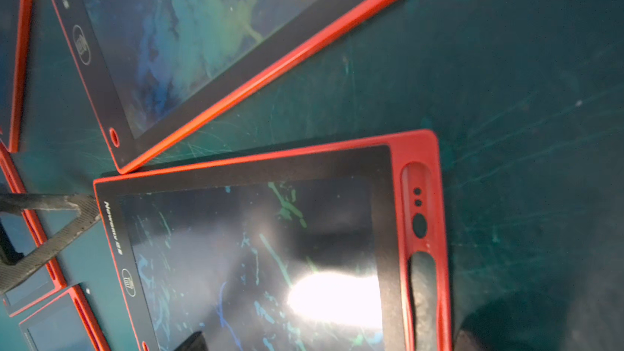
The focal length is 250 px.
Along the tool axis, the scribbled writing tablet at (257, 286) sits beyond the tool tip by 0.037 m.
